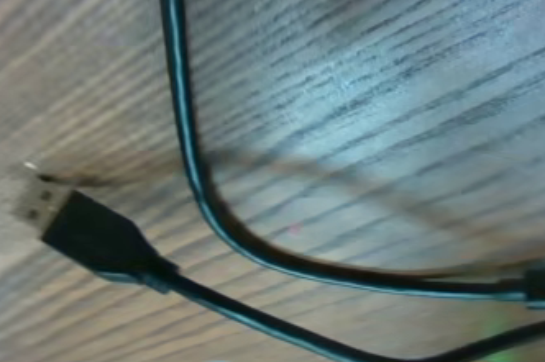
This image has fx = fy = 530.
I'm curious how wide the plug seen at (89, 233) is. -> 0.6 inches
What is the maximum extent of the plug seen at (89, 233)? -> 1.8 inches
